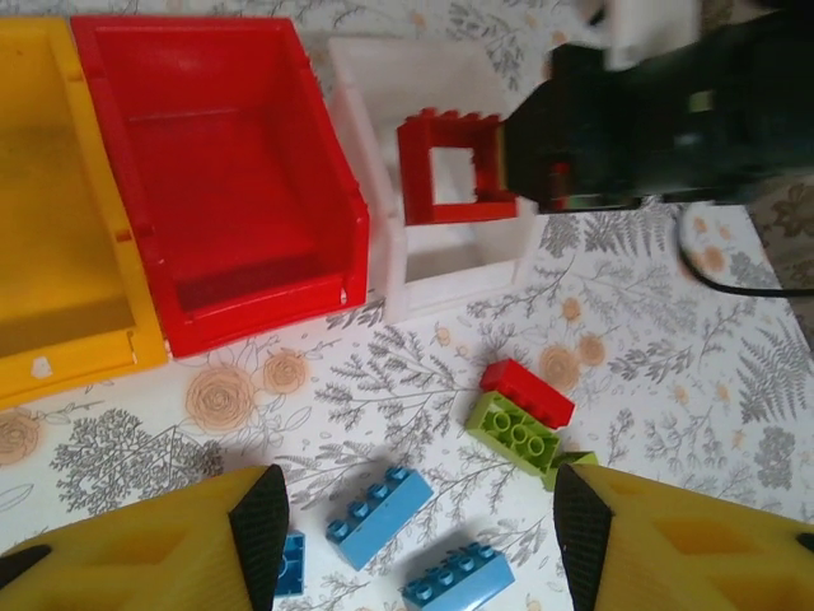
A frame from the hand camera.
Prompt: If this photo were flipped top-to-bottom, on which side of centre would the orange-yellow container at (78, 317) be: right or left?
Response: left

Prompt: Because of the red container at (244, 204), which side of the frame is the safe lane, right or left?
Response: right

Prompt: From the camera's view, if the gripper moved a little leftward, would the space between it and the blue lego at (289, 579) get smaller or larger?
Response: smaller

Prompt: From this camera angle, which side of the green brick at (499, 423) should you search to find the blue lego at (289, 579): right or left?
Response: left

